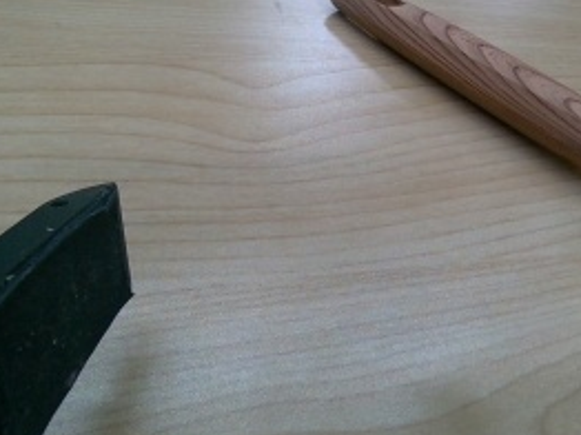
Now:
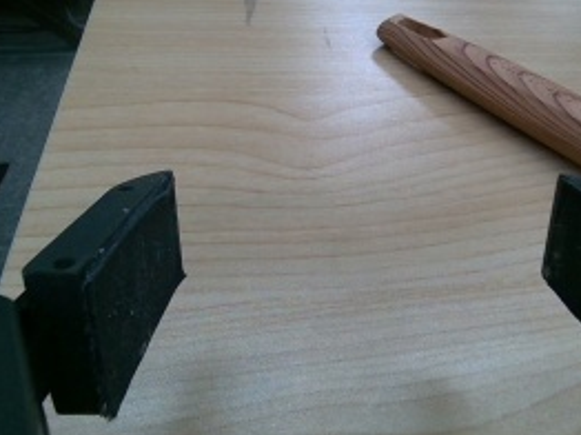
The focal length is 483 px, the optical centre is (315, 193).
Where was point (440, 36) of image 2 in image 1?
[397, 3]
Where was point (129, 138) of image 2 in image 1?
[50, 104]
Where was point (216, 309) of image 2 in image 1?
[150, 298]
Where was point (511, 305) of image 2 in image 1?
[469, 288]
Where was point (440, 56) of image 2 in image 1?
[397, 25]
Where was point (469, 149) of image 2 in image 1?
[426, 124]
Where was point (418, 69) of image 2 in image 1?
[373, 39]
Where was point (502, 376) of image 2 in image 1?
[460, 363]
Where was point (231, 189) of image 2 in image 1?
[169, 163]
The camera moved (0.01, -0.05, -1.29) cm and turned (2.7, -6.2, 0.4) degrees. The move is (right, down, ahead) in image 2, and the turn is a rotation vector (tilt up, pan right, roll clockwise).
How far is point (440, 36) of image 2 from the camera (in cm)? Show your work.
Same point in image 1: (397, 3)
Lens distortion: small
With the camera's turn undone = (397, 3) rotated by (-2.7, 6.2, -0.4) degrees = (449, 24)
Disparity in y = 24 - 36 = -12 px
Pixels from centre = 24 - 193 = -169 px
Depth = (focal length × move down - pixels from centre × move ahead) / disparity = (483 × (-0.05) - (-169) × (-1.29)) / (-12) = (-24.15 - 218.01) / (-12) = -242.16 / (-12) = 20.2 cm
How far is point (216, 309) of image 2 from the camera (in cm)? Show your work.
Same point in image 1: (150, 298)
Lens distortion: small
With the camera's turn undone = (150, 298) rotated by (-2.7, 6.2, -0.4) degrees = (206, 320)
Disparity in y = 320 - 309 = 11 px
Pixels from centre = 320 - 193 = 127 px
Depth = (focal length × move down - pixels from centre × move ahead) / disparity = (483 × (-0.05) - 127 × (-1.29)) / 11 = (-24.15 - (-163.83)) / 11 = 139.68 / 11 = 12.7 cm
